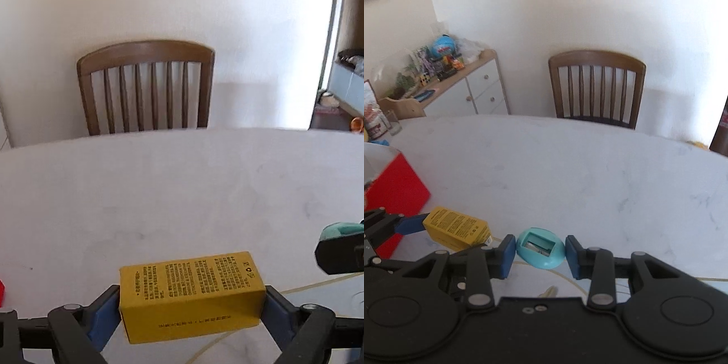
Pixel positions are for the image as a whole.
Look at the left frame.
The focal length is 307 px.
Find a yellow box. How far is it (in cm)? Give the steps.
Position in the image: (190, 299)
Endpoints: (119, 307), (265, 288)
Size in the image = sqrt((265 - 119)^2 + (307 - 288)^2) = 147 px
Real size: about 6.5 cm
Distance = focal length * real size / size in the image = 307 * 6.5 / 147 = 13.6 cm
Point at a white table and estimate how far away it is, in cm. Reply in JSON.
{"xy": [153, 191], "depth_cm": 35.5}
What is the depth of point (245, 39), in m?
0.98
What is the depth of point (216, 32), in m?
0.95
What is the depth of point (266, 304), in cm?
13.4
